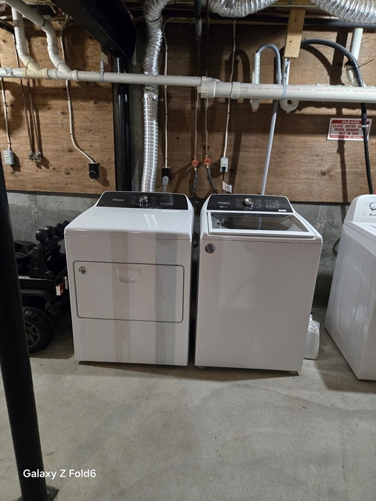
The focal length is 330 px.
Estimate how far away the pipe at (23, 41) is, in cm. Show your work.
Endpoints: (11, 8), (34, 72)
True span ≈ 43.7 cm
Apparent span = √((34 − 11)² + (72 − 8)²) = 68 px
Depth = focal length × true span ÷ apparent span = 330 × 43.7 ÷ 68 = 212.1 cm
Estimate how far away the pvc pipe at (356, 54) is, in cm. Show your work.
Endpoints: (356, 28), (351, 85)
True span ≈ 36.8 cm
Apparent span = √((356 − 351)² + (85 − 28)²) = 57 px
Depth = focal length × true span ÷ apparent span = 330 × 36.8 ÷ 57 = 213.1 cm
